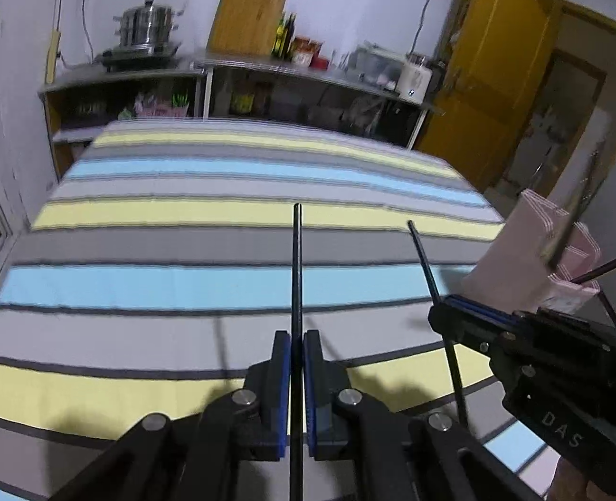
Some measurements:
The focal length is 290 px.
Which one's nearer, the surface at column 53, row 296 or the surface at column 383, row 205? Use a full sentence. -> Between the surface at column 53, row 296 and the surface at column 383, row 205, the one that comes first in depth is the surface at column 53, row 296.
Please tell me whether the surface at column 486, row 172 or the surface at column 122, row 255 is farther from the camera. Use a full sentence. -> In this photo, of the surface at column 486, row 172 and the surface at column 122, row 255, the more distant one is the surface at column 486, row 172.
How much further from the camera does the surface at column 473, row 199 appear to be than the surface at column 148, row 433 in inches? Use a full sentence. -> The difference in camera distance, the surface at column 473, row 199 minus the surface at column 148, row 433, is 19 inches.
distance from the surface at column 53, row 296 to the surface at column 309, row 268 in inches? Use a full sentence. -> From the surface at column 53, row 296 to the surface at column 309, row 268 it is 9 inches.
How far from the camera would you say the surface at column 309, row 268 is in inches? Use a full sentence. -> The surface at column 309, row 268 has a depth from the camera of 11 inches.
